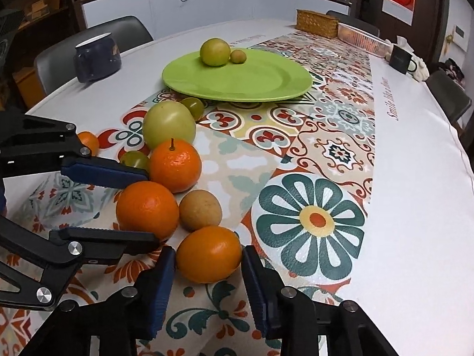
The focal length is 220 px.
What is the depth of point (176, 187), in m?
0.151
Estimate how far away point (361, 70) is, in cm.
36.4
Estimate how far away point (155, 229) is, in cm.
12.1
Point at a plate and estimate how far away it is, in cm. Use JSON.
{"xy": [268, 77], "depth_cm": 27.8}
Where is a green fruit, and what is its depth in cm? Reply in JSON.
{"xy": [169, 119], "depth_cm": 16.4}
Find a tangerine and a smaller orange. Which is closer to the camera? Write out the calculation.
Tangerine: pixel (146, 207), depth ≈ 11.8 cm
Smaller orange: pixel (175, 163), depth ≈ 14.4 cm
Depths: 11.8 < 14.4
Closer: tangerine
